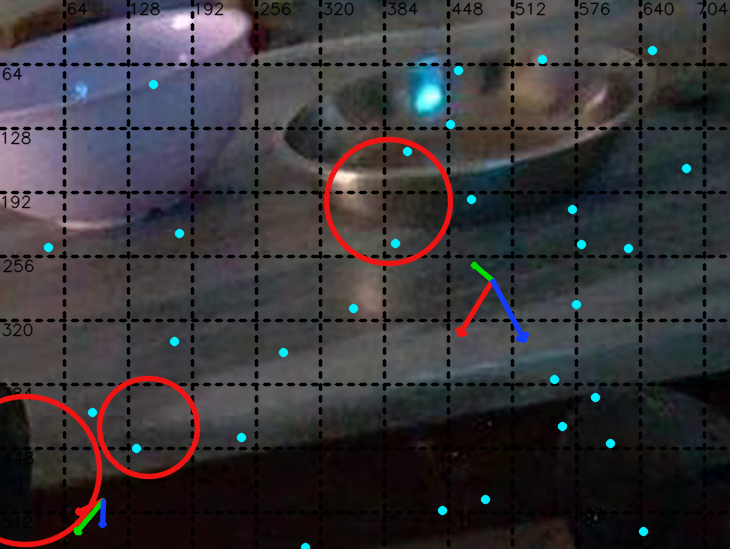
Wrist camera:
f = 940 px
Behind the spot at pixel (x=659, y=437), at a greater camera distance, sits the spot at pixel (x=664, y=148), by 30cm.
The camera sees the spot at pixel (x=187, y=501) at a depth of 28cm.
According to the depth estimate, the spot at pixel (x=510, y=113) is 43cm from the camera.
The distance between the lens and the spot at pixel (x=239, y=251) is 37cm.
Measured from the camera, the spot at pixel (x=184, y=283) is 35cm away.
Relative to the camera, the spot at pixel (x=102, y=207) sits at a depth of 40cm.
